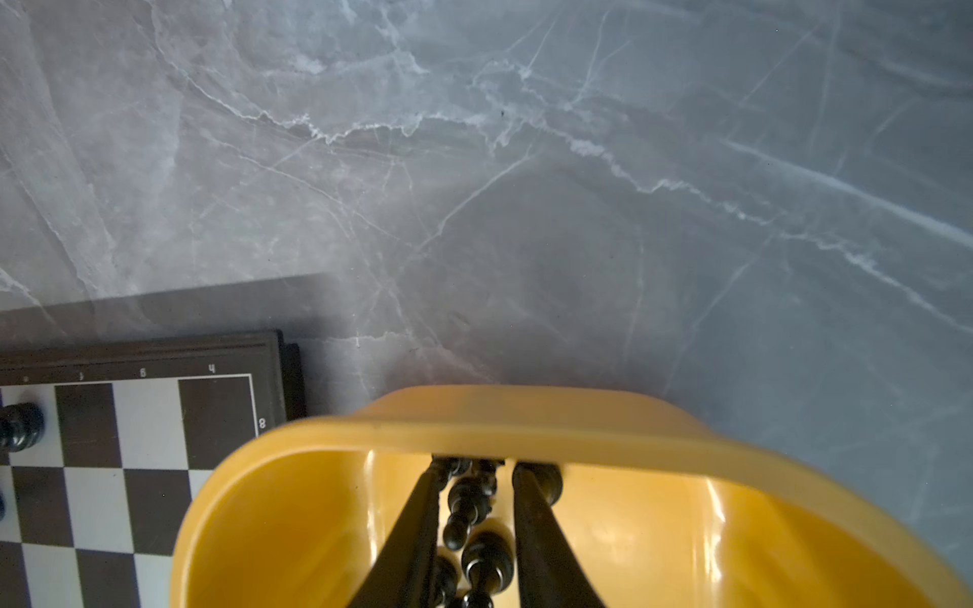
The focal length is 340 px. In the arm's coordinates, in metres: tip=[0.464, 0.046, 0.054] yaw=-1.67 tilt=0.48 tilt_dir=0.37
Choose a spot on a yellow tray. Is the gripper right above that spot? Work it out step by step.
Yellow tray: pixel (697, 520)
Going straight down, the gripper lands at: (493, 430)
Offset right in the image ~ 0.069 m
Offset up in the image ~ -0.021 m
Image right, in the arm's axes = (cos(yaw), sin(yaw)) = (cos(-1.67), sin(-1.67)) = (-0.099, -0.995)
Image up, in the arm's axes = (-sin(yaw), cos(yaw)) = (0.995, -0.099)
Move = offset right * image right + offset up * image up = 0.069 * (-0.099, -0.995) + (-0.021) * (0.995, -0.099) = (-0.028, -0.067) m
New position = tip + move = (0.464, 0.046) + (-0.028, -0.067) = (0.436, -0.021) m
Distance to move = sqrt((-0.028)**2 + (-0.067)**2) = 0.073 m
Lined up (within 0.02 m)? 0.073 >= 0.02, so no
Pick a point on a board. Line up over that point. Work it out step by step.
Board: pixel (150, 408)
Going straight down, the gripper lands at: (493, 430)
Offset right in the image ~ -0.141 m
Offset up in the image ~ 0.004 m
Image right, in the arm's axes = (cos(yaw), sin(yaw)) = (cos(-1.67), sin(-1.67)) = (-0.099, -0.995)
Image up, in the arm's axes = (-sin(yaw), cos(yaw)) = (0.995, -0.099)
Move = offset right * image right + offset up * image up = -0.141 * (-0.099, -0.995) + 0.004 * (0.995, -0.099) = (0.018, 0.140) m
New position = tip + move = (0.464, 0.046) + (0.018, 0.140) = (0.482, 0.186) m
Distance to move = sqrt(0.018**2 + 0.140**2) = 0.141 m
Already lined up (within 0.02 m)? 0.141 >= 0.02, so no
